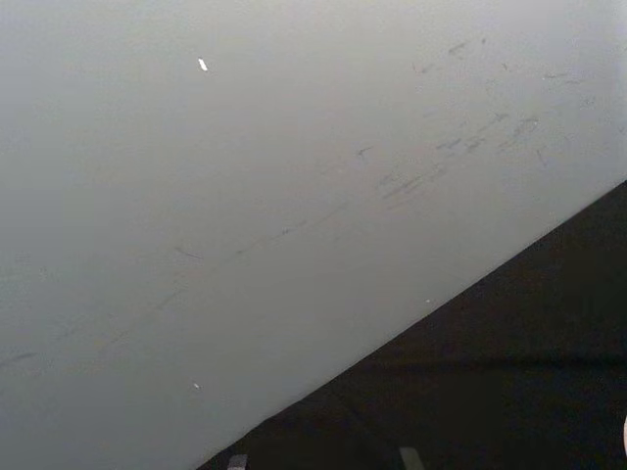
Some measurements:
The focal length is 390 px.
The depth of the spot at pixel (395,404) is 11.2 inches.
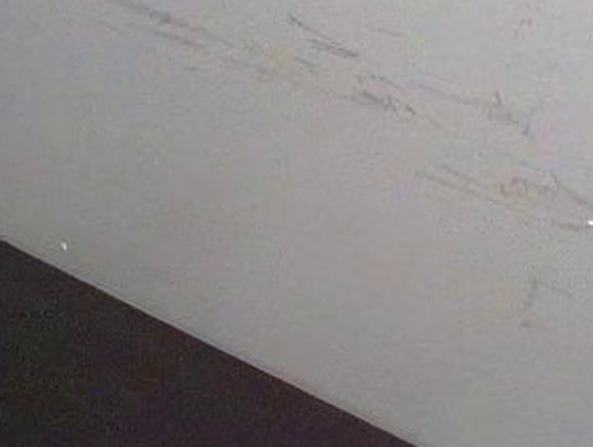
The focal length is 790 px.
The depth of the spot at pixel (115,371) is 15.5 inches.
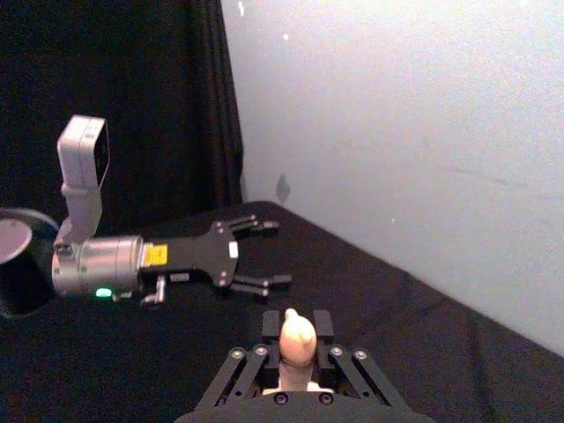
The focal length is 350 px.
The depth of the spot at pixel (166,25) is 33.1 inches.
